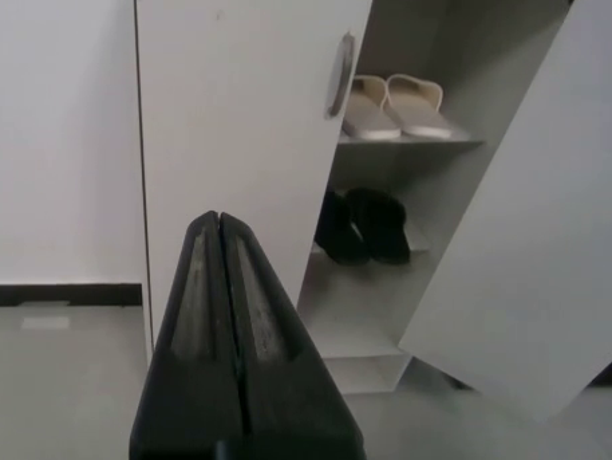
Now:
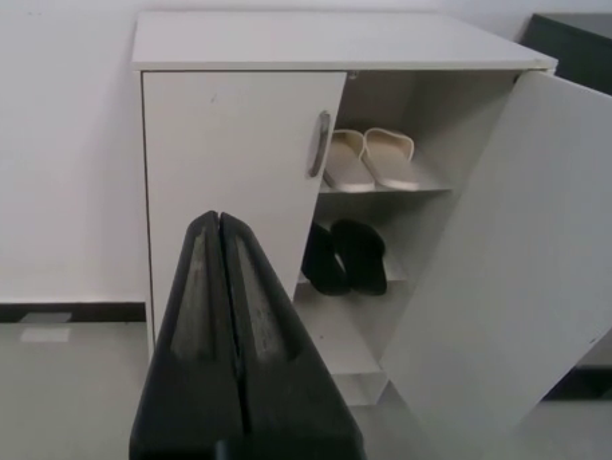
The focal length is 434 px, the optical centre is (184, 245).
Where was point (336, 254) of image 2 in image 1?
[353, 223]
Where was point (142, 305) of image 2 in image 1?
[138, 286]
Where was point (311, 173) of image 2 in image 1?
[331, 113]
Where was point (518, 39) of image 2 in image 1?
out of view
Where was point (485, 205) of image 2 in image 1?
[527, 154]
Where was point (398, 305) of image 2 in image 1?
[420, 278]
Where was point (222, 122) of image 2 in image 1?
[230, 43]
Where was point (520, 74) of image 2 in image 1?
out of view
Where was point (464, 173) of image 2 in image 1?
[501, 119]
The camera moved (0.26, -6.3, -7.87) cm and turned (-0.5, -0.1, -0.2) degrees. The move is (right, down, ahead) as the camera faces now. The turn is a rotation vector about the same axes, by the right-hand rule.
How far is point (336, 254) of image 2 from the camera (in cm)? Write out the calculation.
Match in image 1: (353, 223)
Lens distortion: small
Corrected for the turn = (353, 223) rotated by (0.5, 0.1, 0.2) degrees = (354, 220)
Parallax in y = 220 − 254 = -34 px
Pixels from centre = 220 − 245 = -25 px
Depth = (focal length × move down − pixels from centre × move ahead) ÷ parallax = (434 × (-6.3) − (-25) × (-7.87)) ÷ (-34) = (-2734.2 − 196.75) ÷ (-34) = -2930.95 ÷ (-34) = 86.2 cm
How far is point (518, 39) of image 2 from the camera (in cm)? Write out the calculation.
Match in image 1: out of view, so can't triangulate
Depth by eye ≈ 74.3 cm
